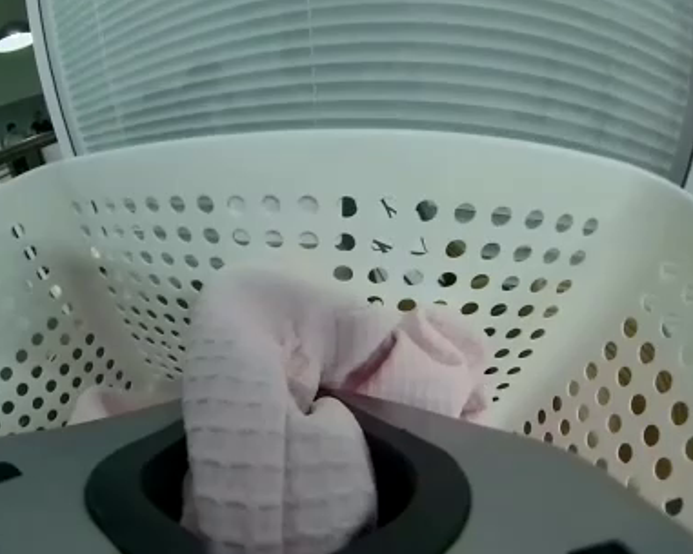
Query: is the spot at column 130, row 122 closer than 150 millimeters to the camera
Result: nope
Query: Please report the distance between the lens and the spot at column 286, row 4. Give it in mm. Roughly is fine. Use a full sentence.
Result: The range from the camera to the spot at column 286, row 4 is 233 millimeters.
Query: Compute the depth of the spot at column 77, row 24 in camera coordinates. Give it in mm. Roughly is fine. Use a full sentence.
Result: From where the picture was taken, the spot at column 77, row 24 is about 215 millimeters away.
